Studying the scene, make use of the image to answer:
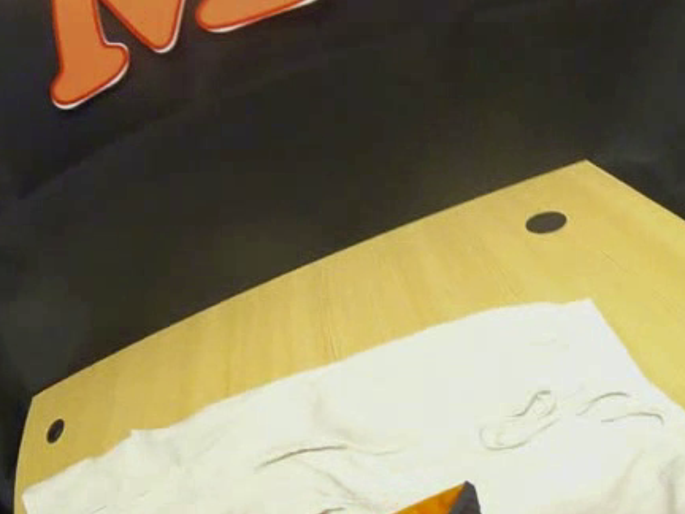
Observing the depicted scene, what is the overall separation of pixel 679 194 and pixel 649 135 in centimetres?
13.7

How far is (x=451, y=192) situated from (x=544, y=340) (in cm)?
32.3

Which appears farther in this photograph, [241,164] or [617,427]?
[241,164]

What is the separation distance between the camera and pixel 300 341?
579 mm

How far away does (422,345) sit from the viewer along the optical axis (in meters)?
0.490

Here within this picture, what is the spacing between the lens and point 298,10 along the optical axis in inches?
19.90

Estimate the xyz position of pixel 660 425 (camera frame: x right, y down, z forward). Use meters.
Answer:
(0.222, 0.146, 0.300)

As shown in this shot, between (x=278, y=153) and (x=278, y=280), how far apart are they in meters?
0.203

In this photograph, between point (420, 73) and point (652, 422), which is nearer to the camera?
point (652, 422)

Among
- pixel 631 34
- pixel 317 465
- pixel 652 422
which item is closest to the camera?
pixel 652 422

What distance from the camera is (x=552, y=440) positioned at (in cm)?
33.8

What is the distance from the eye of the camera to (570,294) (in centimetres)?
48.0

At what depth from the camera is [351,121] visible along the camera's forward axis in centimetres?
60.1

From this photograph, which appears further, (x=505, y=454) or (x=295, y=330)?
(x=295, y=330)

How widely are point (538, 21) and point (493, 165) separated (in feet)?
0.775

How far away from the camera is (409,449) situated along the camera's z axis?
389mm

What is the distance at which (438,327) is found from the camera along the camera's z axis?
0.500m

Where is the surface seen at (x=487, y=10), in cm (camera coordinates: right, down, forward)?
(13.7, -33.1, 52.6)

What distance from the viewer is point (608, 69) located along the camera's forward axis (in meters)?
0.586

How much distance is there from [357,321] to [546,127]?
15.33 inches

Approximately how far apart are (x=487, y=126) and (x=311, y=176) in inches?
9.45

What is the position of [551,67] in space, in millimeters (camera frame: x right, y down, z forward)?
(246, -285, 581)

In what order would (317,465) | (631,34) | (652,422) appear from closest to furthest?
(652,422) → (317,465) → (631,34)
